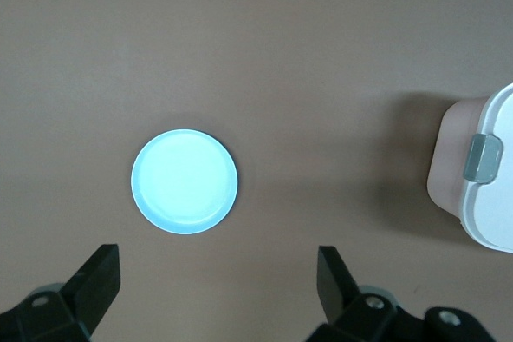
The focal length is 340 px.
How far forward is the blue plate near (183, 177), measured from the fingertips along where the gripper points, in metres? 0.434 m
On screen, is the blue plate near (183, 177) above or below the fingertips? above
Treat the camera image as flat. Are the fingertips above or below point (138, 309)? above
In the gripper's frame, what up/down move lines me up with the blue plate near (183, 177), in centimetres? down by 4.8 cm
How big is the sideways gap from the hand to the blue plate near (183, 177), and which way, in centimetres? left by 9.1 cm
